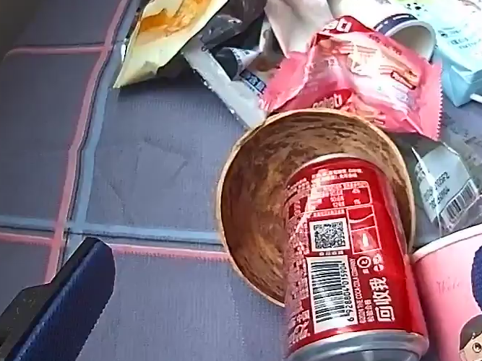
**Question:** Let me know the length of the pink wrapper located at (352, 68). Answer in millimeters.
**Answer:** about 94 mm

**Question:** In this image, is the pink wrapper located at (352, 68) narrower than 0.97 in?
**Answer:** no

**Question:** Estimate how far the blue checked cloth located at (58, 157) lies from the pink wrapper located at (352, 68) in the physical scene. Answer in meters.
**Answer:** about 0.188 m

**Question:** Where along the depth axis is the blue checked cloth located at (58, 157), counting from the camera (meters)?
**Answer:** about 0.255 m

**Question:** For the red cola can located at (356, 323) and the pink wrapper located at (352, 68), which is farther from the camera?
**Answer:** the pink wrapper

